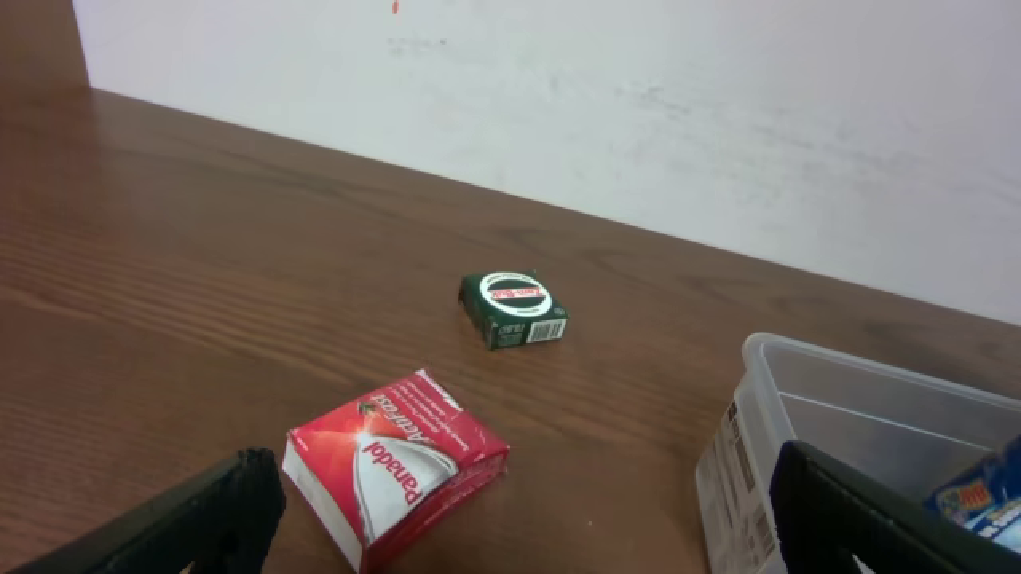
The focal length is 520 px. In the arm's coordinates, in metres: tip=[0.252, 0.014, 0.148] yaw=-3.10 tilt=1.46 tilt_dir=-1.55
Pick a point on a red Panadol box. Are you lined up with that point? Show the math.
Red Panadol box: pixel (394, 455)
Where the gripper would land if lowered straight down: below the picture
Gap right in the picture ≈ -0.026 m
Gap up in the picture ≈ 0.098 m
Picture right, in the arm's axes = (cos(yaw), sin(yaw)) = (cos(-3.10), sin(-3.10)) = (-0.999, -0.042)
Picture up, in the arm's axes = (-sin(yaw), cos(yaw)) = (0.042, -0.999)
Move = gap right · picture right + gap up · picture up = -0.026 · (-0.999, -0.042) + 0.098 · (0.042, -0.999) = (0.030, -0.097) m
New position = tip + move = (0.252, 0.014) + (0.030, -0.097) = (0.282, -0.083) m
Length of the move = √(0.030² + (-0.097)²) = 0.102 m
Lined up (within 0.02 m)? 0.102 ≥ 0.02, so no
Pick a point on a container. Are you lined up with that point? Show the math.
Container: pixel (905, 424)
Where the gripper would land if lowered straight down: below the picture
Gap right in the picture ≈ 0.252 m
Gap up in the picture ≈ 0.145 m
Picture right, in the arm's axes = (cos(yaw), sin(yaw)) = (cos(-3.10), sin(-3.10)) = (-0.999, -0.042)
Picture up, in the arm's axes = (-sin(yaw), cos(yaw)) = (0.042, -0.999)
Move = gap right · picture right + gap up · picture up = 0.252 · (-0.999, -0.042) + 0.145 · (0.042, -0.999) = (-0.246, -0.155) m
New position = tip + move = (0.252, 0.014) + (-0.246, -0.155) = (0.006, -0.141) m
Length of the move = √((-0.246)² + (-0.155)²) = 0.291 m
Lined up (within 0.02 m)? 0.291 ≥ 0.02, so no
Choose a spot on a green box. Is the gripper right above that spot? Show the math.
Green box: pixel (516, 311)
Where the gripper would land if lowered straight down: below the picture
Gap right in the picture ≈ 0.033 m
Gap up in the picture ≈ 0.245 m
Picture right, in the arm's axes = (cos(yaw), sin(yaw)) = (cos(-3.10), sin(-3.10)) = (-0.999, -0.042)
Picture up, in the arm's axes = (-sin(yaw), cos(yaw)) = (0.042, -0.999)
Move = gap right · picture right + gap up · picture up = 0.033 · (-0.999, -0.042) + 0.245 · (0.042, -0.999) = (-0.023, -0.246) m
New position = tip + move = (0.252, 0.014) + (-0.023, -0.246) = (0.229, -0.232) m
Length of the move = √((-0.023)² + (-0.246)²) = 0.247 m
Lined up (within 0.02 m)? 0.247 ≥ 0.02, so no
